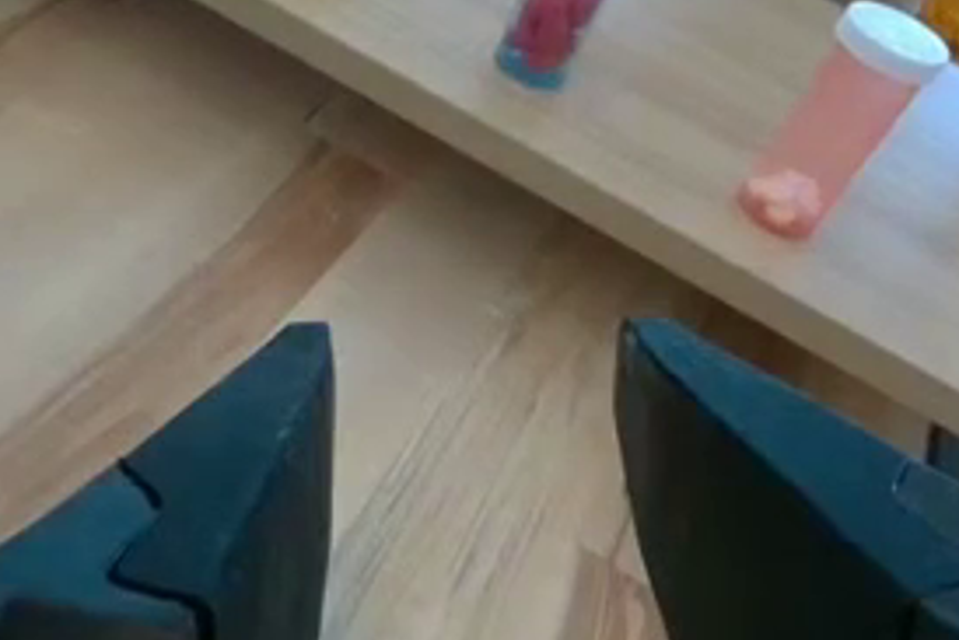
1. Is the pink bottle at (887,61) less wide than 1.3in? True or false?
true
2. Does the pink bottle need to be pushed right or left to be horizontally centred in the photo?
left
